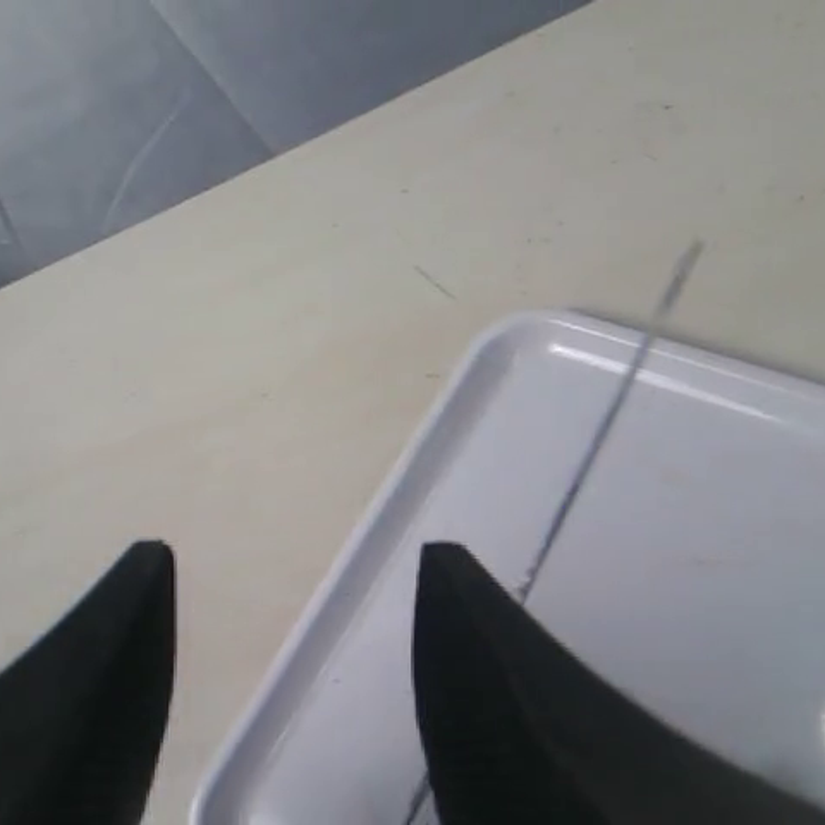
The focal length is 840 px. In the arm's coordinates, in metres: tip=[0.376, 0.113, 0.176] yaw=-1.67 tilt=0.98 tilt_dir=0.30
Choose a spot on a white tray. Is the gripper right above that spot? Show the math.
White tray: pixel (695, 580)
Spot straight below the gripper: (599, 746)
Offset right in the image: about 0.038 m
Offset up in the image: about 0.049 m
Image right, in the arm's axes = (cos(yaw), sin(yaw)) = (cos(-1.67), sin(-1.67)) = (-0.099, -0.995)
Image up, in the arm's axes = (-sin(yaw), cos(yaw)) = (0.995, -0.099)
Move = offset right * image right + offset up * image up = 0.038 * (-0.099, -0.995) + 0.049 * (0.995, -0.099) = (0.045, -0.043) m
Goal = tip + move = (0.376, 0.113) + (0.045, -0.043) = (0.421, 0.070) m
Length of the move = sqrt(0.045^2 + (-0.043)^2) = 0.062 m
Lined up (within 0.02 m)? 0.062 >= 0.02, so no
